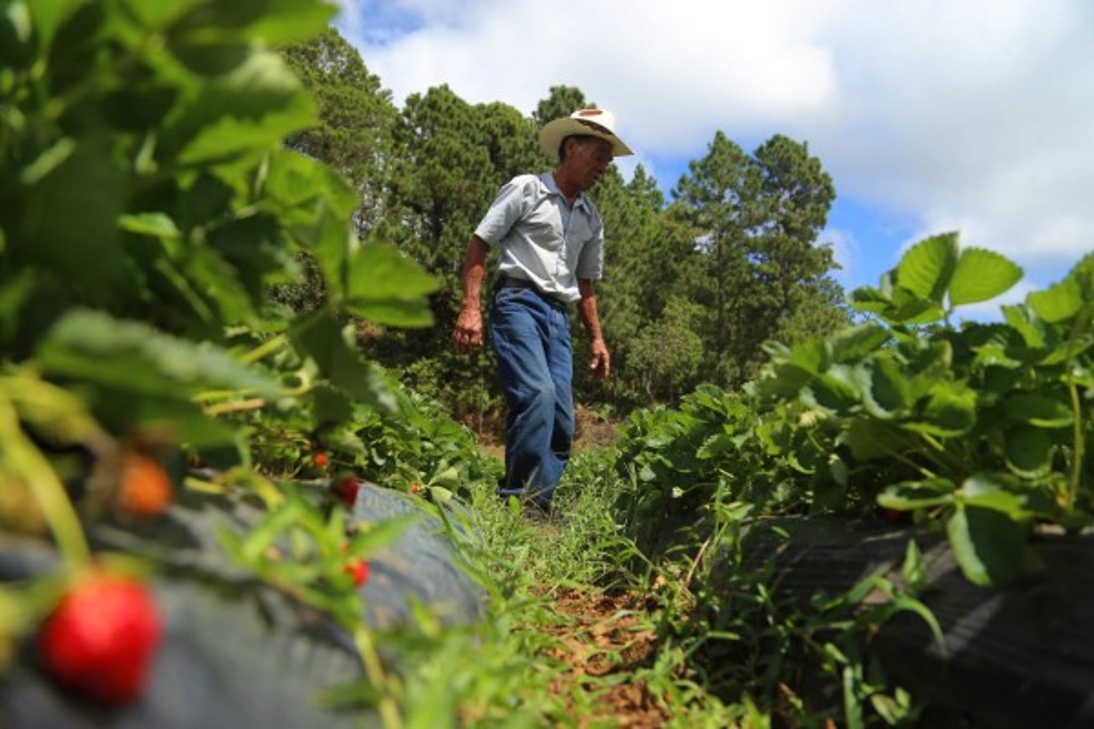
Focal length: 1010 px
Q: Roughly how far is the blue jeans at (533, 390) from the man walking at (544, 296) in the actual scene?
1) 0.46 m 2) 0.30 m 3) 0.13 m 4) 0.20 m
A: 1)
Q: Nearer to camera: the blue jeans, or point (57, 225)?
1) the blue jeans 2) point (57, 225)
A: 2)
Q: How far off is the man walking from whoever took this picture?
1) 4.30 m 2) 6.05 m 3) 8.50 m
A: 1)
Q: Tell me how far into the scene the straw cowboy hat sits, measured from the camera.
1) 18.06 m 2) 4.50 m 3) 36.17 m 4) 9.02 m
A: 2)
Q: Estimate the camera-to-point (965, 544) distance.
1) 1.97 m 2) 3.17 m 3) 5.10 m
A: 1)
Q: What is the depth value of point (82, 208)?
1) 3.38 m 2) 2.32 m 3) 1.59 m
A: 3)
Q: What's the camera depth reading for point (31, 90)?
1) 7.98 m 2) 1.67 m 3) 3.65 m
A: 2)
